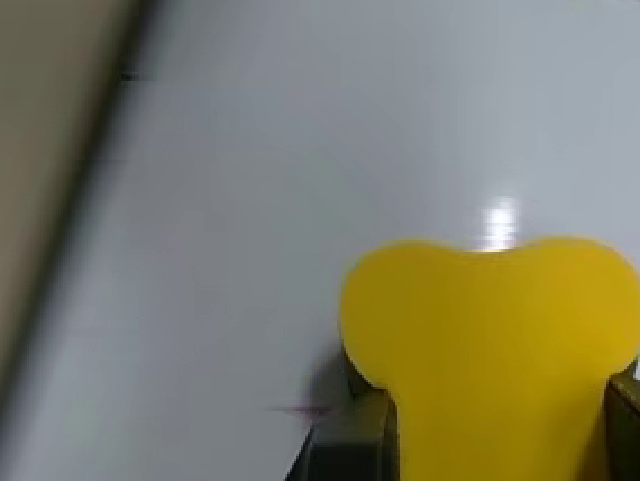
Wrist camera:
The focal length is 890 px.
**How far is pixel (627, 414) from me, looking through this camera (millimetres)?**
Its depth is about 87 mm.

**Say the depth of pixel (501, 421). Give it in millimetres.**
It's about 95 mm away.

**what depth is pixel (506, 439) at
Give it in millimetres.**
The camera is 93 mm from pixel (506, 439).

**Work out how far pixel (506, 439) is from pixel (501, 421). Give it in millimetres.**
My estimate is 2 mm.

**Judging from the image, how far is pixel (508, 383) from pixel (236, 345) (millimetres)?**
They're about 36 mm apart.

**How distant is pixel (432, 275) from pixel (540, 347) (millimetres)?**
About 16 mm.

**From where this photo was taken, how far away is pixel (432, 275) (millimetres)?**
Roughly 106 mm.

